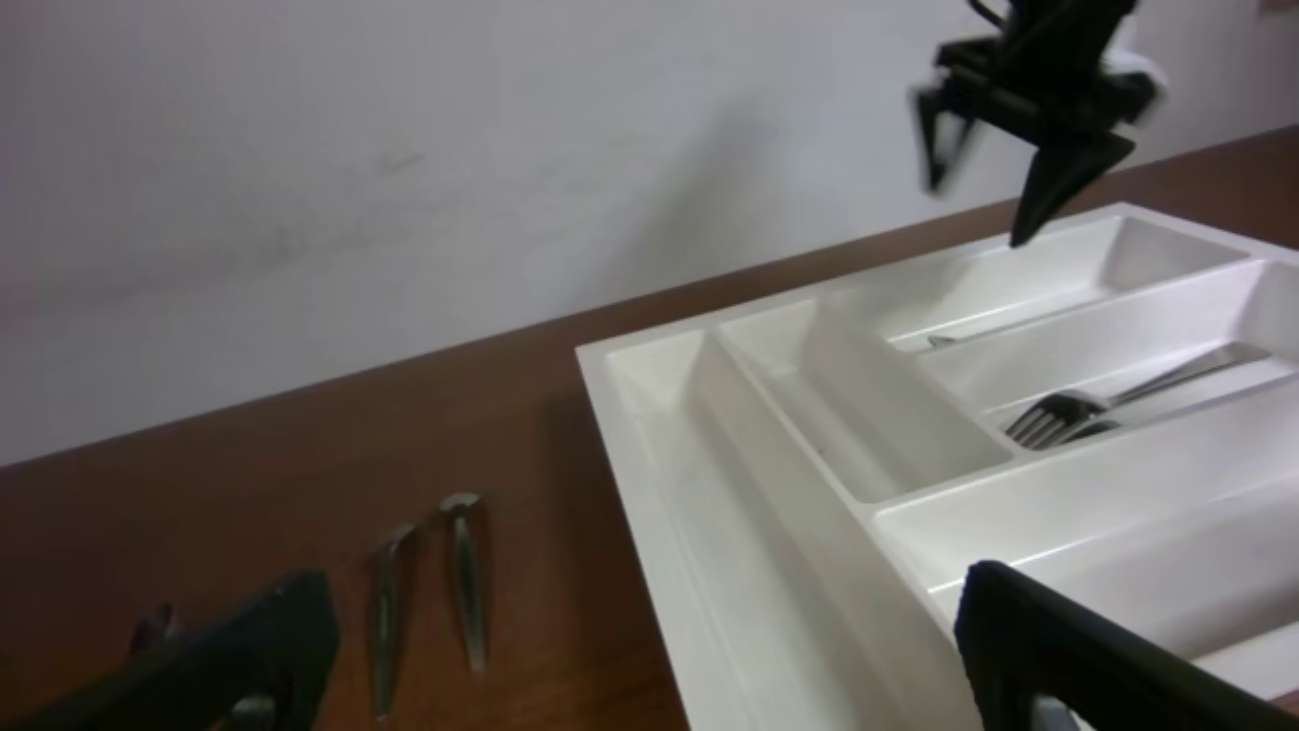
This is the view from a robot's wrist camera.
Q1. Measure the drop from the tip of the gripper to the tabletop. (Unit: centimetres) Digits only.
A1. 17.7

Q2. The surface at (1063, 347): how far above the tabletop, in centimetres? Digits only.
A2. 3.0

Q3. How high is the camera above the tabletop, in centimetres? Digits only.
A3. 25.2

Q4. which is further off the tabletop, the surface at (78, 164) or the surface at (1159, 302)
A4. surface at (78, 164)

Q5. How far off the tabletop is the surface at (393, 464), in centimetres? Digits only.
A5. 0.0

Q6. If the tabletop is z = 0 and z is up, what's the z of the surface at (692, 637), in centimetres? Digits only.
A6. 4.7

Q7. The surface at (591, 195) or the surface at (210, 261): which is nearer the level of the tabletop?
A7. surface at (591, 195)

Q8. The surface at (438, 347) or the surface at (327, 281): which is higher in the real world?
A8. surface at (327, 281)

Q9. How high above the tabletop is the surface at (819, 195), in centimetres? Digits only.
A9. 5.3

